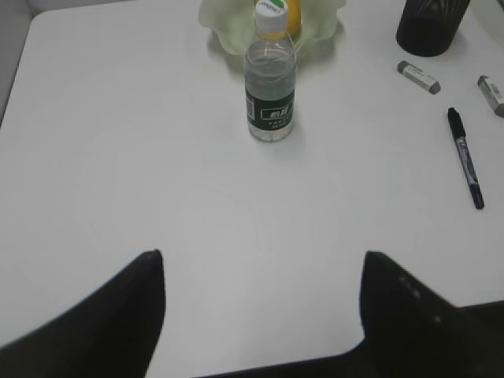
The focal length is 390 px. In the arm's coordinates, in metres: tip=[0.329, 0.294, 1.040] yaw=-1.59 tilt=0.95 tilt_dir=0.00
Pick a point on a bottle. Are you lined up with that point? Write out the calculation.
Bottle: pixel (270, 61)
Going straight down, the gripper lands: below the picture
Gap right in the picture ≈ 0.011 m
Gap up in the picture ≈ 0.273 m
Picture right, in the arm's axes = (cos(yaw), sin(yaw)) = (cos(-1.59), sin(-1.59)) = (-0.019, -1.000)
Picture up, in the arm's axes = (-sin(yaw), cos(yaw)) = (1.000, -0.019)
Move = gap right * picture right + gap up * picture up = 0.011 * (-0.019, -1.000) + 0.273 * (1.000, -0.019) = (0.273, -0.016) m
New position = tip + move = (0.329, 0.294) + (0.273, -0.016) = (0.602, 0.278) m
Distance to move = sqrt(0.273^2 + (-0.016)^2) = 0.273 m
Lined up (within 0.02 m)? 0.273 >= 0.02, so no
